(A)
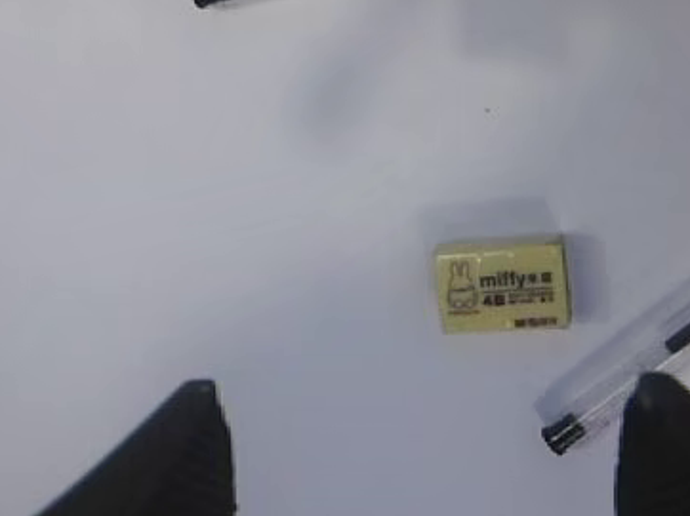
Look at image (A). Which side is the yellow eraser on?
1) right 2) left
1) right
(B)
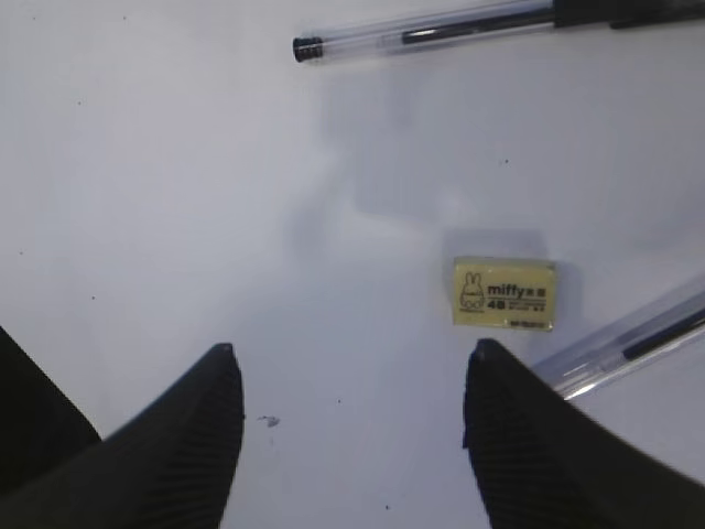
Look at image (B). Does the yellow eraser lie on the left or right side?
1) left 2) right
2) right
